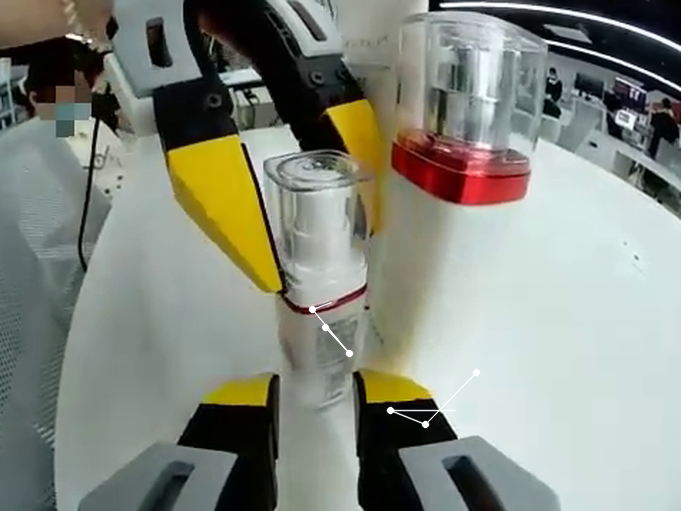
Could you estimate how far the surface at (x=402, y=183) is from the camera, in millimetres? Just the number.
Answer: 86
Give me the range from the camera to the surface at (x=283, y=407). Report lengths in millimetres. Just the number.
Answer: 143
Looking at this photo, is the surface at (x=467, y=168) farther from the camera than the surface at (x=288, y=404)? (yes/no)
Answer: no
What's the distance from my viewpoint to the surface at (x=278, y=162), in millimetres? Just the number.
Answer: 85
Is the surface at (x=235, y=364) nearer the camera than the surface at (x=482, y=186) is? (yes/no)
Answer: no
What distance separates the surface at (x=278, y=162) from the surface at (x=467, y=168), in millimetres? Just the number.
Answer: 53
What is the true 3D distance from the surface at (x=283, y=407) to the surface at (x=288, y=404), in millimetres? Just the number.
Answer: 3
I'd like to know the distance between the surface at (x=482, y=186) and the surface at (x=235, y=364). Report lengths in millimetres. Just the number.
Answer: 157
